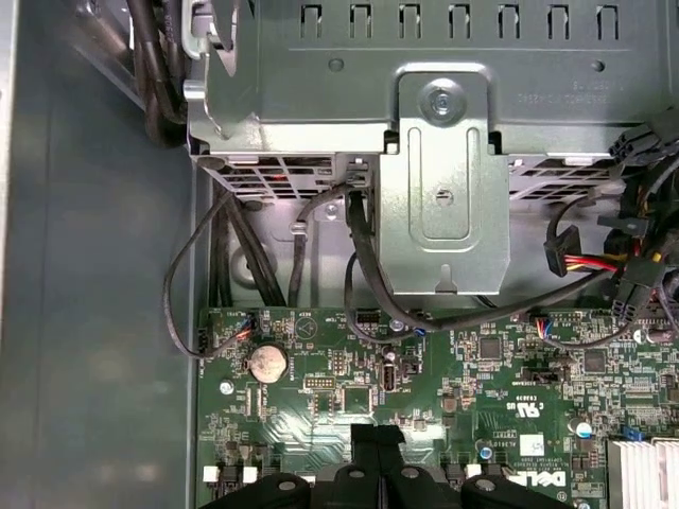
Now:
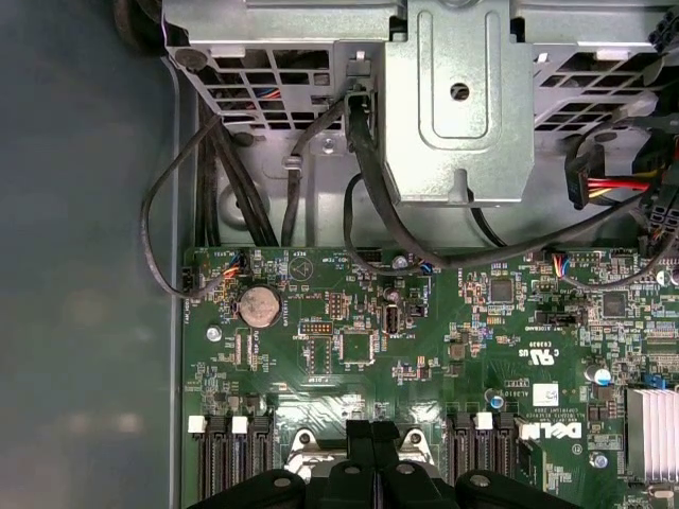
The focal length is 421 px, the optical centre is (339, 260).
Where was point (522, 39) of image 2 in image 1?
[499, 150]
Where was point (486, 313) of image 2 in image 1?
[476, 369]
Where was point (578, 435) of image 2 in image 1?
[563, 483]
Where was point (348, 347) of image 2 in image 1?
[349, 400]
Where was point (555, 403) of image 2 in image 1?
[541, 453]
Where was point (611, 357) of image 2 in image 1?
[592, 410]
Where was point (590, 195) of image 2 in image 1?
[568, 268]
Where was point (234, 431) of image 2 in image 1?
[245, 480]
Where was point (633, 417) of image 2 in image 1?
[613, 466]
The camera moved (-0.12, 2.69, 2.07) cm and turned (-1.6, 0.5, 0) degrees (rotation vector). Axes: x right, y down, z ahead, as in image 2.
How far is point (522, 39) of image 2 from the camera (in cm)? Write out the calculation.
Match in image 1: (499, 150)
Lens distortion: small
Corrected for the turn = (499, 150) rotated by (1.6, -0.5, 0) degrees = (496, 138)
Disparity in y = 138 - 39 = 99 px
Pixels from centre = 138 - 260 = -122 px
Depth = (focal length * move down - pixels from centre * move ahead) / disparity = (421 * 2.69 - (-122) * 2.07) / 99 = (1132.49 - (-252.54)) / 99 = 1385.03 / 99 = 14.0 cm
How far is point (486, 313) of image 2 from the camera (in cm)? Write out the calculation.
Match in image 1: (476, 369)
Lens distortion: small
Corrected for the turn = (476, 369) rotated by (1.6, -0.5, 0) degrees = (471, 356)
Disparity in y = 356 - 313 = 43 px
Pixels from centre = 356 - 260 = 96 px
Depth = (focal length * move down - pixels from centre * move ahead) / disparity = (421 * 2.69 - 96 * 2.07) / 43 = (1132.49 - 198.72) / 43 = 933.77 / 43 = 21.7 cm
